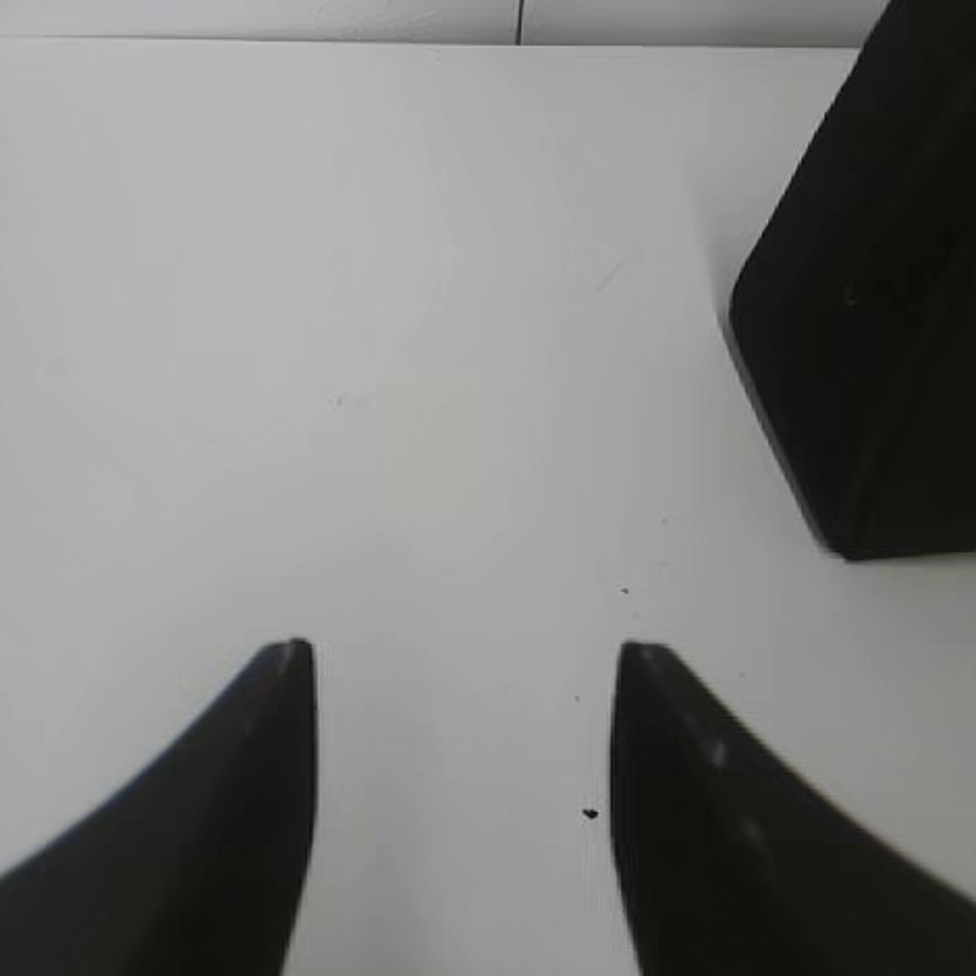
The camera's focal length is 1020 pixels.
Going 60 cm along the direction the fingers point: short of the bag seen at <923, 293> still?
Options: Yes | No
No

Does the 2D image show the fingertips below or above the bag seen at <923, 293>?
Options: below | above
below

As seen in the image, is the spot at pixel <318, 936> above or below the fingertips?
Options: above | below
below

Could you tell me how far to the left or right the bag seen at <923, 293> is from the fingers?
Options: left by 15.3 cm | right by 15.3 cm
right by 15.3 cm

